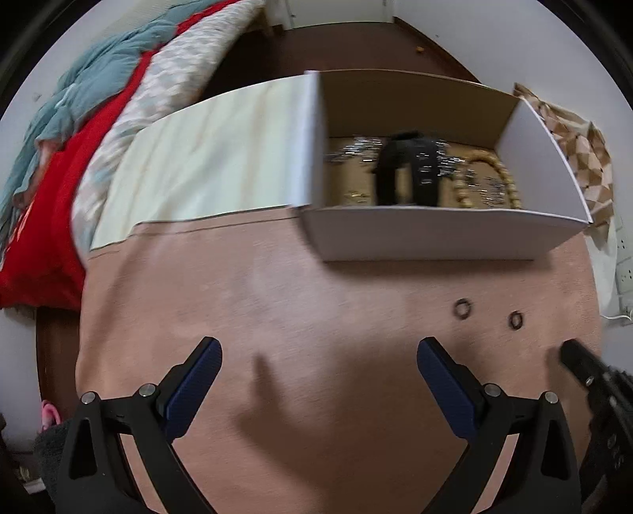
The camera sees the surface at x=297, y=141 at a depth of 19.9 cm.
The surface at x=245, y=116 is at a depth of 21.7 cm.
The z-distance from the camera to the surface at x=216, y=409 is 14.0 cm.
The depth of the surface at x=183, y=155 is 22.0 cm.
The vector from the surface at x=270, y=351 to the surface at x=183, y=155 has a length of 22.8 cm.
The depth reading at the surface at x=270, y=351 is 14.9 cm.
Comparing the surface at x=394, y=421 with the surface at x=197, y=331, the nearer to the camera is the surface at x=394, y=421.
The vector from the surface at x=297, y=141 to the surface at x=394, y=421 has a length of 23.4 cm.
